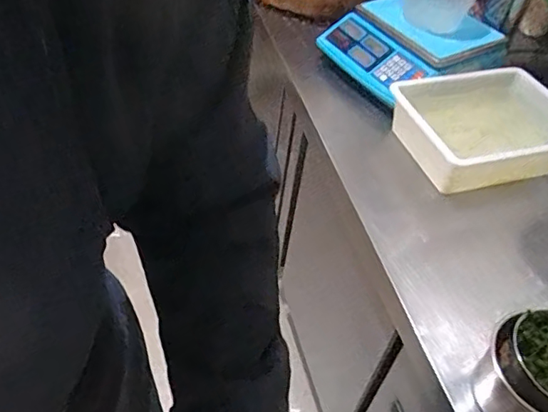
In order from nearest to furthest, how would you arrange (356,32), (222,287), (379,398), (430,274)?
(222,287)
(430,274)
(379,398)
(356,32)

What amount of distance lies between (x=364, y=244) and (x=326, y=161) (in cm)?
18.9

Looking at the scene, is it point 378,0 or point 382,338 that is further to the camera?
point 378,0

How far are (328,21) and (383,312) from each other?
28.49 inches

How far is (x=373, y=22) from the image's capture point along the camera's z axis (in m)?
1.150

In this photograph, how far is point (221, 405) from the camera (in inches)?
16.82

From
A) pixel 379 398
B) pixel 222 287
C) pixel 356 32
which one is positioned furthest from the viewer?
pixel 356 32

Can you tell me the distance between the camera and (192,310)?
42.7 centimetres

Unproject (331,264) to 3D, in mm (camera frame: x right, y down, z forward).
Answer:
(112, 117, 1049)

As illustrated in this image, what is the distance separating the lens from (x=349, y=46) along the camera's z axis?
1.126 m

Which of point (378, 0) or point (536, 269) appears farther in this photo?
point (378, 0)

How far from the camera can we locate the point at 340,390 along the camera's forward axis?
45.62 inches

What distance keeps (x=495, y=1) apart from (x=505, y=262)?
2.441 feet

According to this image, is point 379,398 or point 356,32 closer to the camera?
point 379,398

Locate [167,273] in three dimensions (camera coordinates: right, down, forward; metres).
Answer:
(-0.089, 0.056, 0.435)

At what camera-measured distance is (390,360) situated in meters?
0.862

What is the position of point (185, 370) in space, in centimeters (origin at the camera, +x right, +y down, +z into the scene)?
(-7.6, 14.0, 44.5)

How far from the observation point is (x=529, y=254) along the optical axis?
0.917m

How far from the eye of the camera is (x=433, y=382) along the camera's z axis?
71.5 centimetres

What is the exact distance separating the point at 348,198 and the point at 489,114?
0.435 m

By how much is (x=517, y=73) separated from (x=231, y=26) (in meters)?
0.962

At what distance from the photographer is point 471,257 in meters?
0.888

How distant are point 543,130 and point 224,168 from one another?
3.027 ft
